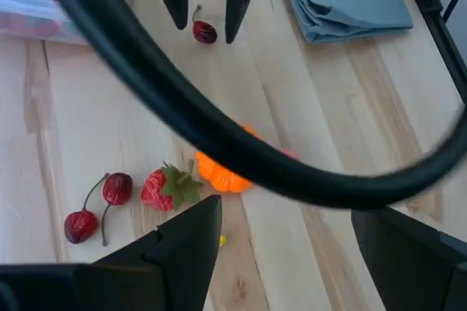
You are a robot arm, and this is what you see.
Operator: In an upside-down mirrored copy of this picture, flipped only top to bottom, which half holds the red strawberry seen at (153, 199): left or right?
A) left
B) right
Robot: A
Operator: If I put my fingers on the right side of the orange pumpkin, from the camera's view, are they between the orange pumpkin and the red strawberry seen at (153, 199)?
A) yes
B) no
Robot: B
